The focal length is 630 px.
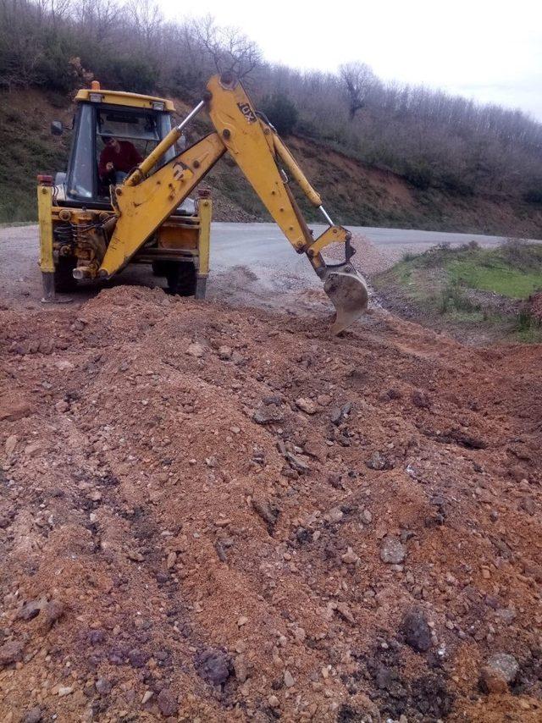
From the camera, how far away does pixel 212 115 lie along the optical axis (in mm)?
7074

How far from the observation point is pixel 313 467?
4703 mm

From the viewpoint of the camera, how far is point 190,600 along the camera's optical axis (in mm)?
3424

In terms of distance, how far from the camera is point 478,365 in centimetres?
723

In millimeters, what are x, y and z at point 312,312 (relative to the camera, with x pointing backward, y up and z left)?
(-9586, 741, -638)

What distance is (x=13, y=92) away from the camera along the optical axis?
82.2 ft

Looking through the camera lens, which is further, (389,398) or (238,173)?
(238,173)

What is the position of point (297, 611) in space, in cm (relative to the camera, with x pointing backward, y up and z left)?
(-338, -134, -14)

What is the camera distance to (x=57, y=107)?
1026 inches

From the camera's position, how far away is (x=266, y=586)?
138 inches

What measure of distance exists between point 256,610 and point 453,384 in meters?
3.92

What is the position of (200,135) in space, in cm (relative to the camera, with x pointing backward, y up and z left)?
(-2941, 1054, 330)

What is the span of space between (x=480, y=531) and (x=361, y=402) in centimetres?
179

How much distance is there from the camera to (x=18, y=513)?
390cm

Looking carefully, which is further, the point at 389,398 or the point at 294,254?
the point at 294,254

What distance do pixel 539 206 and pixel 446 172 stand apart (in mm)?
9816

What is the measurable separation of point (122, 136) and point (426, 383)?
5529 millimetres

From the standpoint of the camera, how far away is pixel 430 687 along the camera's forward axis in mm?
3072

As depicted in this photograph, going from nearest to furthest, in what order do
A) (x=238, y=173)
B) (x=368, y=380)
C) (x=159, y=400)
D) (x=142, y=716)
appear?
(x=142, y=716)
(x=159, y=400)
(x=368, y=380)
(x=238, y=173)

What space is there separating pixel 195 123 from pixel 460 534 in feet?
95.4

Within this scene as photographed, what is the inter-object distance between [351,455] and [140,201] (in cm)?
438

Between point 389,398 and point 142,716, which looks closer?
point 142,716

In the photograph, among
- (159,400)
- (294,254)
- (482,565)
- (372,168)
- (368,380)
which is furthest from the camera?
(372,168)
